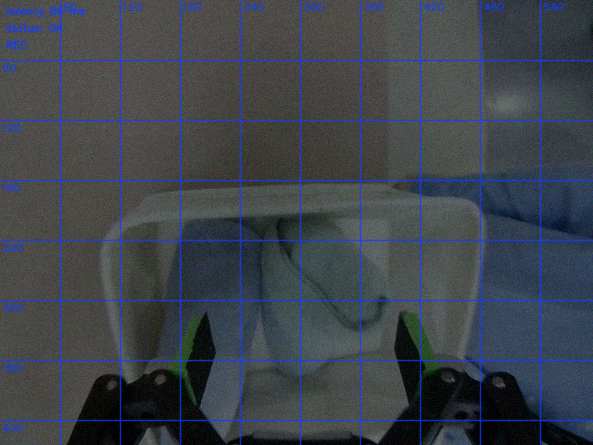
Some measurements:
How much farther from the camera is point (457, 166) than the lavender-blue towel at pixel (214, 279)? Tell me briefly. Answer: The gap is 112.9 cm.
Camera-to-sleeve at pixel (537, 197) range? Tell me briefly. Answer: The depth is 36.5 cm.
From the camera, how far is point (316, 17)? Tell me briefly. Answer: That's 31.0 cm.
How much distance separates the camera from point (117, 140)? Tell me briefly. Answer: Approximately 28.9 cm.
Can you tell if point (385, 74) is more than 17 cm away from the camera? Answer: Yep
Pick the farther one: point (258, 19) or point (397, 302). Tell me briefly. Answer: That's point (397, 302).
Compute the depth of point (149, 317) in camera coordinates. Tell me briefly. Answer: Maybe 28.0 cm.
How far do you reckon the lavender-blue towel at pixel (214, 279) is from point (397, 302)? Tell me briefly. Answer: It's about 21.1 cm.
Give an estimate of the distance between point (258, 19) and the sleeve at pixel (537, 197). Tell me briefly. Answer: About 40.3 cm apart.
